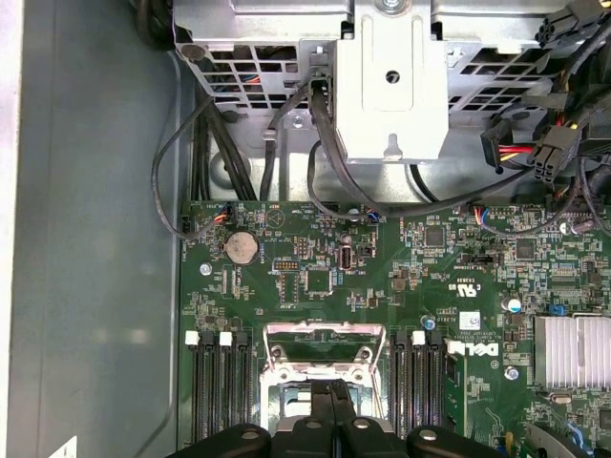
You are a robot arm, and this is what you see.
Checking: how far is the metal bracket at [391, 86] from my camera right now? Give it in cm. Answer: 16.2cm
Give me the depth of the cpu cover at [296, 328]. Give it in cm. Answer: 24.0cm
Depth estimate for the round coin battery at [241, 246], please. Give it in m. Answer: 0.237m
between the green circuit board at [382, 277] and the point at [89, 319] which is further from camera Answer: the green circuit board at [382, 277]
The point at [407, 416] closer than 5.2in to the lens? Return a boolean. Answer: false
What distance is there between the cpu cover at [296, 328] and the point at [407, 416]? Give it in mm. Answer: 88mm
